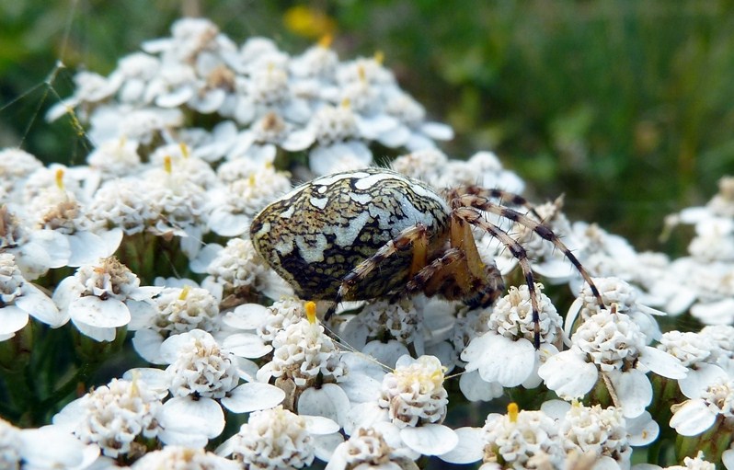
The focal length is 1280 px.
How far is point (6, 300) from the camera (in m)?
0.07
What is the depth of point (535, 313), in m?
0.07
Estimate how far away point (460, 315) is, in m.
0.08
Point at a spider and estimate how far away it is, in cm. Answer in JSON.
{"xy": [394, 240], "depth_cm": 7.6}
